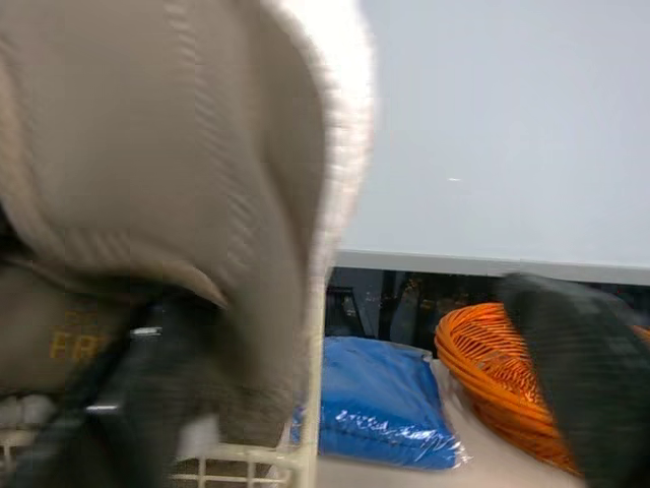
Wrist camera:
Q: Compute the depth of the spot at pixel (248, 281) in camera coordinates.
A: 82 millimeters
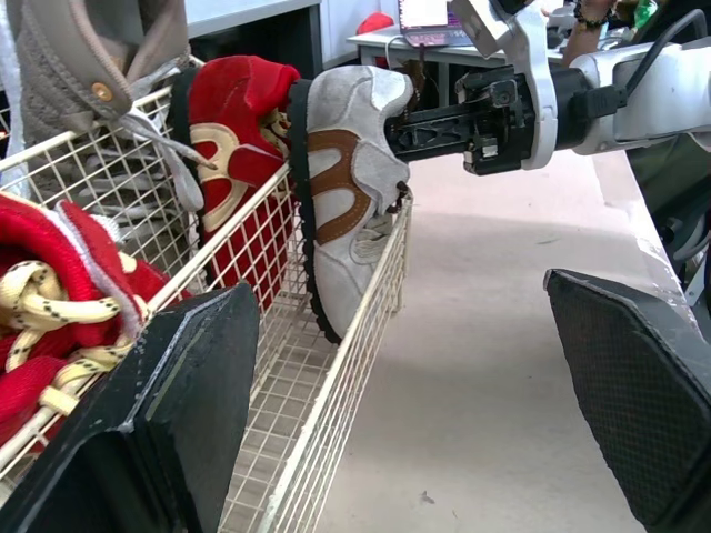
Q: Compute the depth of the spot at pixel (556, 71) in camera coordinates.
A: 246 millimeters
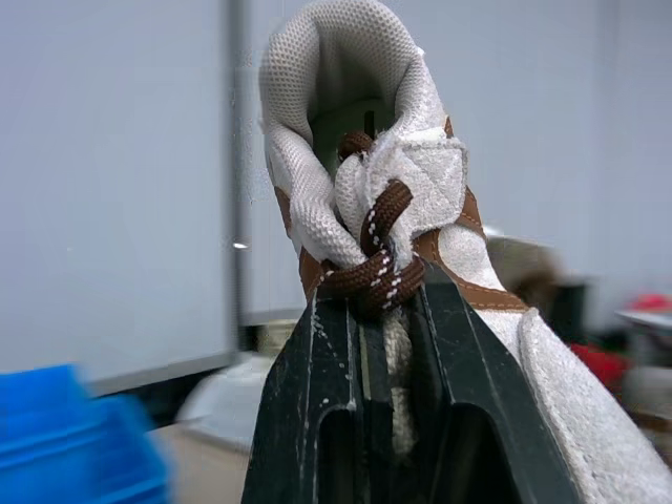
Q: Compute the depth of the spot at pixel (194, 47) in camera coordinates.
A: 767 millimeters
